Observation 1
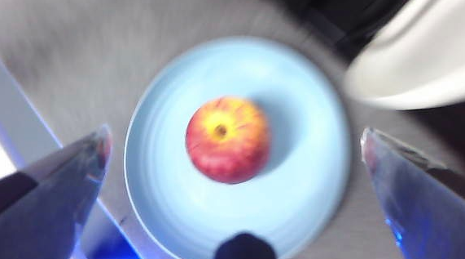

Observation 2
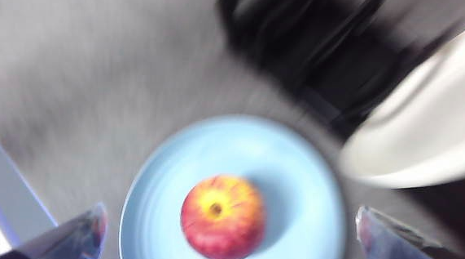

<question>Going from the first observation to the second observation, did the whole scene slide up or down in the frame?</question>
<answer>down</answer>
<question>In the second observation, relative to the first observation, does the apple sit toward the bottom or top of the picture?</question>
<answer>bottom</answer>
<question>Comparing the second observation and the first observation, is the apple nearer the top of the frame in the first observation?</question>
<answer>yes</answer>
